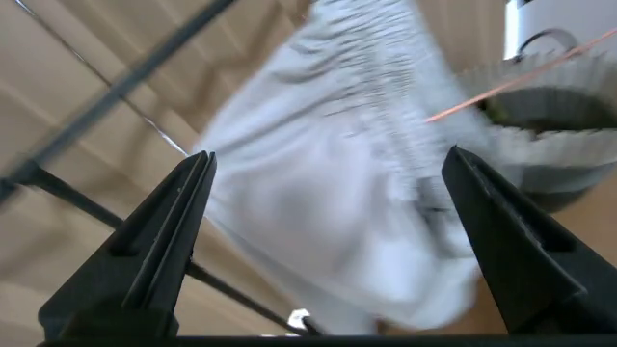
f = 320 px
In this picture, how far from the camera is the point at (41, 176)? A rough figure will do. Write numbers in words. three hundred ninety-eight millimetres
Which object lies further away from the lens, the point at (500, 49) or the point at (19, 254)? the point at (500, 49)
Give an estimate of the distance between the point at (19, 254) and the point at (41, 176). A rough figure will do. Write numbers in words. two hundred ninety millimetres
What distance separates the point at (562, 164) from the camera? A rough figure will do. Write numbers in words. eight hundred fifty-five millimetres
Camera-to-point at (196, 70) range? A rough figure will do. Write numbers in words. six hundred thirty-four millimetres
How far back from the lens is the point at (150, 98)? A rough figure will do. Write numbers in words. five hundred fifty-eight millimetres
